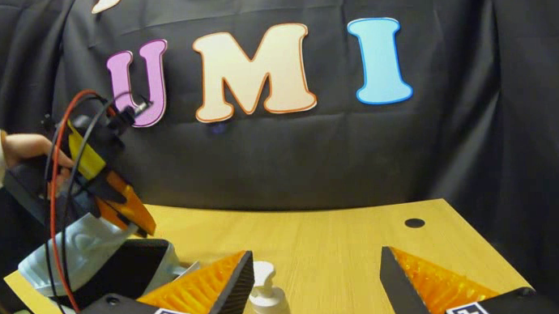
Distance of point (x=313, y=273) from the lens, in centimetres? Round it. 52cm
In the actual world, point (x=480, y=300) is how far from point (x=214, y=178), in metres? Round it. 0.85m
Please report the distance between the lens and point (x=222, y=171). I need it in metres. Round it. 0.85m
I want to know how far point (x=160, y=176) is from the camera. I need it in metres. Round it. 0.89m
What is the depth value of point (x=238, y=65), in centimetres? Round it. 77cm
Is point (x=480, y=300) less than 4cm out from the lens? no
